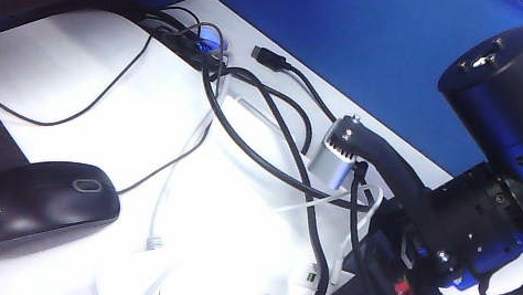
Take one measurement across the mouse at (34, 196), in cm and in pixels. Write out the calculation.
True span ≈ 5.7 cm
Opposite edges: (27, 163), (44, 242)
Span in pixels = sqrt((44 - 27)^2 + (242 - 163)^2) = 81 px
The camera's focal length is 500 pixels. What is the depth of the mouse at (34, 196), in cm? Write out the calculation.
Depth = focal length * true span / span in pixels = 500 * 5.7 / 81 = 35.2 cm
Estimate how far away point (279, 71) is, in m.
0.688
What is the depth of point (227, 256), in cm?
40.6
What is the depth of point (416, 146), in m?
0.663
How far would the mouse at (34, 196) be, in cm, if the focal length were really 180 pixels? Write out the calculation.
Depth = focal length * true span / span in pixels = 180 * 5.7 / 81 = 12.7 cm
